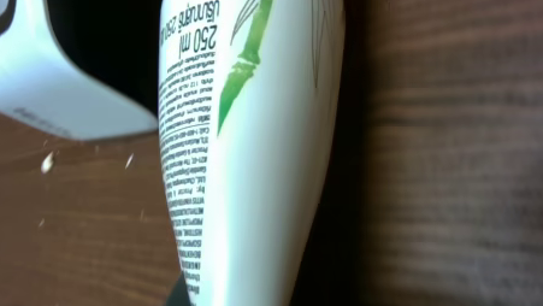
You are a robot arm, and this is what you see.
When you look at this picture and think about how far things are from the camera, which would you say is nearer, the spot at 107,164 or the spot at 440,225?
The spot at 440,225.
what depth is the spot at 82,266 at
7.3 in.
Depth reading at the spot at 314,99?
3.0 in.
